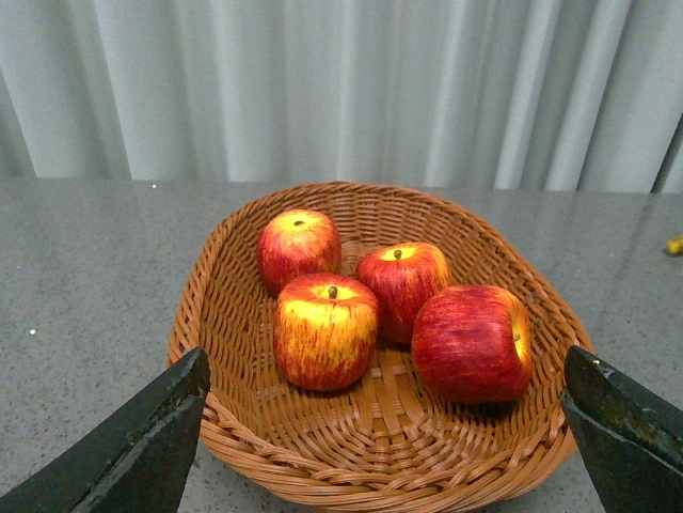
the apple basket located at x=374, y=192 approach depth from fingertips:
35 cm
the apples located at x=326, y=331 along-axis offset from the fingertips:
11 cm
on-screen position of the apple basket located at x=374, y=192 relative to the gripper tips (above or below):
above
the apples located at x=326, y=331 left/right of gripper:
left
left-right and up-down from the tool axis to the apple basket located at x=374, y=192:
right 3 cm; down 9 cm
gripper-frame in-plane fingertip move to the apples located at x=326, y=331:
left 2 cm; down 9 cm
